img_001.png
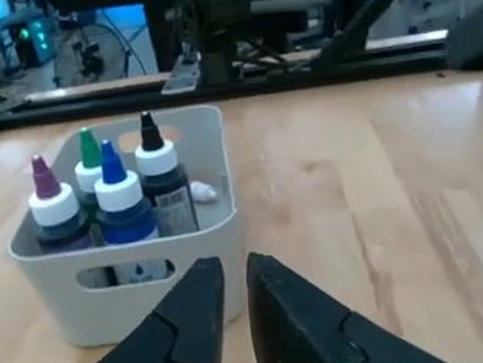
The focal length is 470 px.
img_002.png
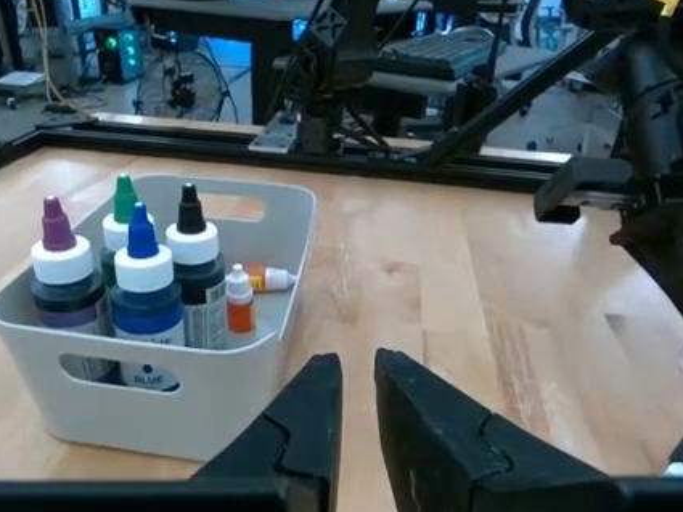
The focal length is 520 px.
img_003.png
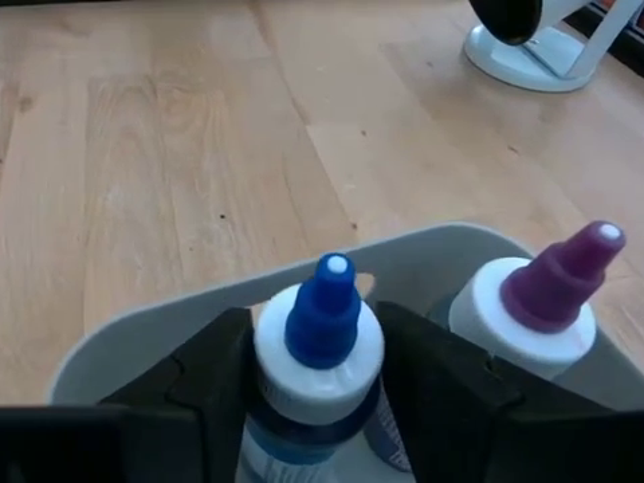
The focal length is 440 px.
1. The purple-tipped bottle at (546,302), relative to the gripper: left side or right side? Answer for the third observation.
right
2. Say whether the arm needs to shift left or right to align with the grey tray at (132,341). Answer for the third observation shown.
left
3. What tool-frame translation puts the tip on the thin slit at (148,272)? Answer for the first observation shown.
left: 34 mm / down: 98 mm / forward: 165 mm
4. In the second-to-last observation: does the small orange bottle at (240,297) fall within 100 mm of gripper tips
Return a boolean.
false
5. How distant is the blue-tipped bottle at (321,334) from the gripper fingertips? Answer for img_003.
28 mm
